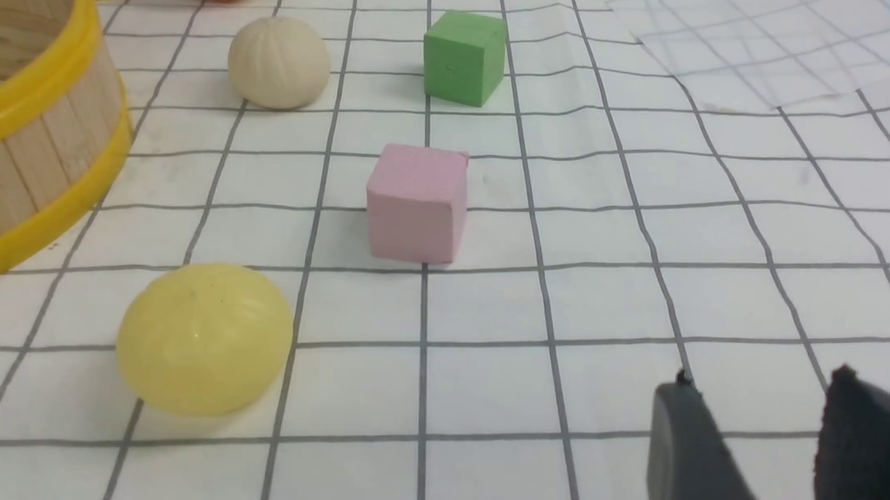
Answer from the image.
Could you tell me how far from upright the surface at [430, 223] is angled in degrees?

1

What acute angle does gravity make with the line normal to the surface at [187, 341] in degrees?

34

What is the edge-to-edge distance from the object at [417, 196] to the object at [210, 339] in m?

0.053

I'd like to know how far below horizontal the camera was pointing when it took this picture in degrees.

43

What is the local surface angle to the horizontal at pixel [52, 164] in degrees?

89

